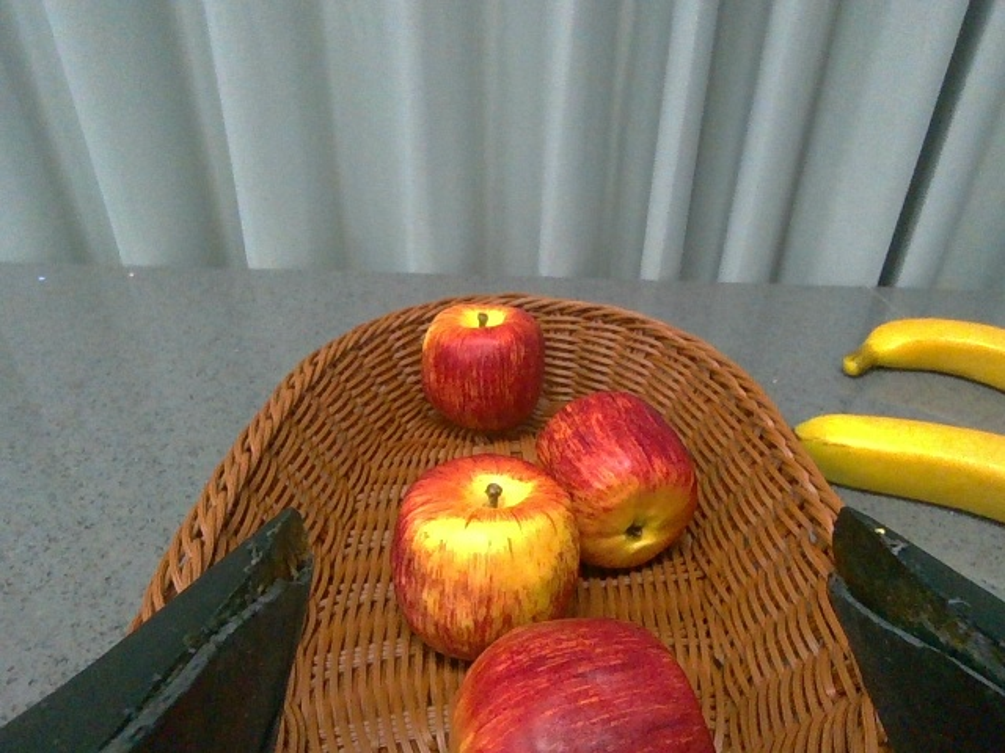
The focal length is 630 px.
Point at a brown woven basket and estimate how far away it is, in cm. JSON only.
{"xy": [347, 432], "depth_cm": 33.2}
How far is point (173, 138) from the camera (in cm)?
60.0
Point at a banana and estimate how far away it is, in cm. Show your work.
Position in the image: (939, 463)
Opposite edges: (895, 494), (912, 420)
Apparent size = √((912 - 895)² + (494 - 420)²) = 76 px
Actual size ≈ 4.1 cm
Depth = focal length × actual size / apparent size = 630 × 4.1 / 76 = 34.0 cm
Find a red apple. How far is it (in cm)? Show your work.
Position in the image: (584, 683)
Opposite edges: (462, 685), (690, 685)
Apparent size = 690 - 462 = 228 px
Actual size ≈ 6.1 cm
Depth = focal length × actual size / apparent size = 630 × 6.1 / 228 = 16.9 cm
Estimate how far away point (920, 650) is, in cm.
7.7
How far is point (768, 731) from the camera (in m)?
0.20
